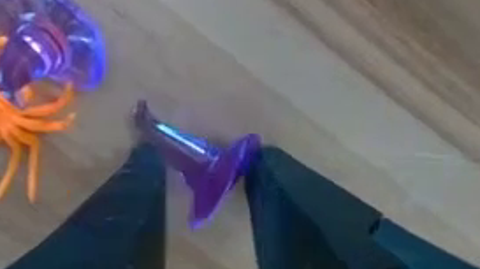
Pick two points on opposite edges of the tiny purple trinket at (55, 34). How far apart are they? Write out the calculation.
True size ≈ 1.7 cm
Endpoints: (8, 38), (101, 31)
Size in pixels = √((101 − 8)² + (38 − 31)²) = 93 px
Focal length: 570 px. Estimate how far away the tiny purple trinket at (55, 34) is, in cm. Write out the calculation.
Depth = focal length × true size ÷ size in pixels = 570 × 1.7 ÷ 93 = 10.4 cm
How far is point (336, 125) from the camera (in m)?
0.103
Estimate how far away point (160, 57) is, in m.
0.102
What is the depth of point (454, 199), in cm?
10.6
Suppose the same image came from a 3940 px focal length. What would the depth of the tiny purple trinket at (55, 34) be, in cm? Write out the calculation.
Depth = focal length × true size ÷ size in pixels = 3940 × 1.7 ÷ 93 = 72.0 cm
